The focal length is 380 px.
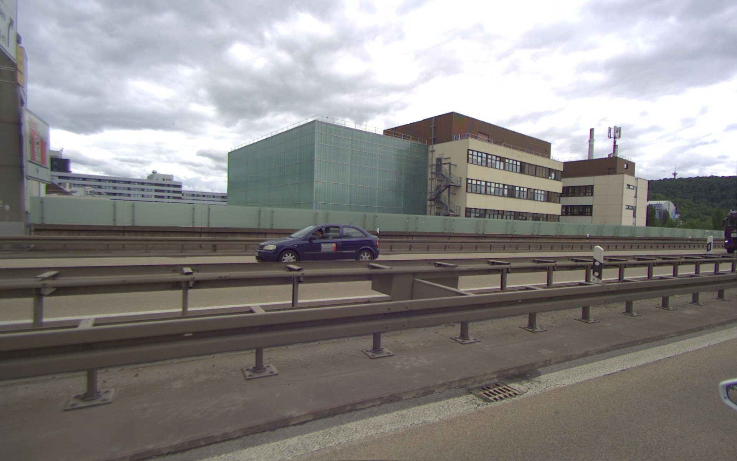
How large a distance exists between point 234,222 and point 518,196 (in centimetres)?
5860

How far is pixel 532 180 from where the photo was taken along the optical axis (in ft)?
228

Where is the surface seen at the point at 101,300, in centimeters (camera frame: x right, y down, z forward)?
(-417, 99, 583)

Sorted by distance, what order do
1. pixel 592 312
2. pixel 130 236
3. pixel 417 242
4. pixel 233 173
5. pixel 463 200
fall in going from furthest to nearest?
pixel 233 173 → pixel 463 200 → pixel 417 242 → pixel 130 236 → pixel 592 312

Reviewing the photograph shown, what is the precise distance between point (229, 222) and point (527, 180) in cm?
6169

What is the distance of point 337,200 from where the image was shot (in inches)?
2051

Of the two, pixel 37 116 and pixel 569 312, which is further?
pixel 37 116

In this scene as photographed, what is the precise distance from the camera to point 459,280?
9.26 meters

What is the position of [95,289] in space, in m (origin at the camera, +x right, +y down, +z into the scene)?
(-3.13, 0.62, 4.29)

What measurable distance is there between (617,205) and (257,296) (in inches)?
3412

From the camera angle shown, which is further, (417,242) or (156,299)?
(417,242)

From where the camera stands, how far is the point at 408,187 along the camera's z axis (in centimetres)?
6082

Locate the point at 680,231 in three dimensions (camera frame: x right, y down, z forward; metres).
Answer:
(35.75, -0.15, 43.64)

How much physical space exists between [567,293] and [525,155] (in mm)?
68057

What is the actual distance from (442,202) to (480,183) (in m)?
6.77

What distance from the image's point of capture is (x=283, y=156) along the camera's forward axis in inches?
2208

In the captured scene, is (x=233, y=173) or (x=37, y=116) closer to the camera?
(x=37, y=116)

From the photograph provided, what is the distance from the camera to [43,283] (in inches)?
148

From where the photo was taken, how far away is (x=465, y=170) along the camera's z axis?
56902 millimetres

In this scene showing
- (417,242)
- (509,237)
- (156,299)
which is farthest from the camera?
(509,237)

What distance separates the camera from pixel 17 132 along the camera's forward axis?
14318 millimetres

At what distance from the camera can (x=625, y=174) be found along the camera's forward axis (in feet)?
253

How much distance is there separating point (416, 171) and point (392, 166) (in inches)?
211
